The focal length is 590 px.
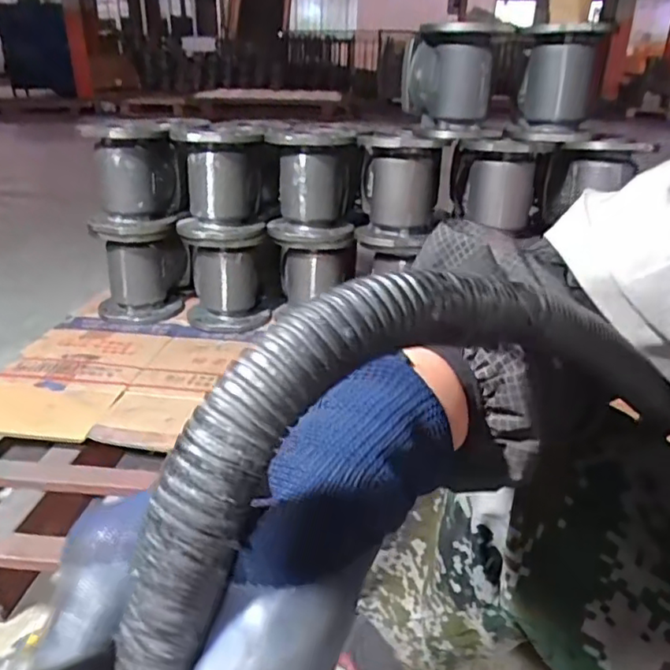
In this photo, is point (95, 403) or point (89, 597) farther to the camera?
point (95, 403)

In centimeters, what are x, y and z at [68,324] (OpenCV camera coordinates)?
(-56.2, -2.2, 125.0)

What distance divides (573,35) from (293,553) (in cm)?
108.7

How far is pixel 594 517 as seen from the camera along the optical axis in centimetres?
34.7

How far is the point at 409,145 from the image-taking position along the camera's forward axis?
1070 mm

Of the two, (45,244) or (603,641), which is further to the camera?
(45,244)

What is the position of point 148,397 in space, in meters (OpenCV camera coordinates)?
(-0.315, 0.106, 1.003)

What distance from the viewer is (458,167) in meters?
1.238

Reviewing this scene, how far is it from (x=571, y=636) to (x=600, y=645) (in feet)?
0.055

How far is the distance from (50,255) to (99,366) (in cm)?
105.9

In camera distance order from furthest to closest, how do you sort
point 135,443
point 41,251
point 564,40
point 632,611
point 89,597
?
point 41,251 > point 564,40 > point 135,443 > point 632,611 > point 89,597

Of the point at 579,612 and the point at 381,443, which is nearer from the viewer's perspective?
the point at 381,443

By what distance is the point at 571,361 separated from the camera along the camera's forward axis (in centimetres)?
21.7

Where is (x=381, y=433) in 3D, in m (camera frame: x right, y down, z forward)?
(0.014, 0.031, 0.186)

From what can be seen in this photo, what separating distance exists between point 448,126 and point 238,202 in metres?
0.429

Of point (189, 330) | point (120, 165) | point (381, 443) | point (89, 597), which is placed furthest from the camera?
point (189, 330)

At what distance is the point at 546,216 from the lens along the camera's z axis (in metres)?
1.265

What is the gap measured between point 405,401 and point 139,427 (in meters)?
0.812

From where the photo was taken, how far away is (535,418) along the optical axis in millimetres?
216

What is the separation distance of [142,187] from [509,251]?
3.374 feet

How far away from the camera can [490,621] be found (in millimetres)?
425

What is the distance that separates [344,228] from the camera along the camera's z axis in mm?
1204

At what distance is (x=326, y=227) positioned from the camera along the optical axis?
3.902 ft
